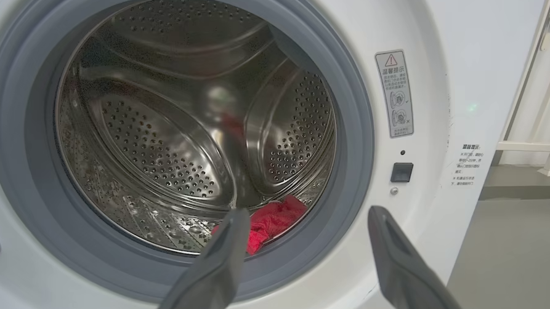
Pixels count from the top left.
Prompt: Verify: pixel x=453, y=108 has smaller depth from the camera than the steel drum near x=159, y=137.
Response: Yes

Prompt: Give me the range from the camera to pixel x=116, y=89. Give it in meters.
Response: 0.634 meters

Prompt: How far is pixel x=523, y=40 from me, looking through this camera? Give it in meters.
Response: 0.259 meters

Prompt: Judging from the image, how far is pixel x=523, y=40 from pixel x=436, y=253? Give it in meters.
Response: 0.243 meters

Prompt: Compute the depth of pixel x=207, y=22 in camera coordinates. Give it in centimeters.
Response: 59.4 centimeters

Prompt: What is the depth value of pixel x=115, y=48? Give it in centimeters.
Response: 60.5 centimeters

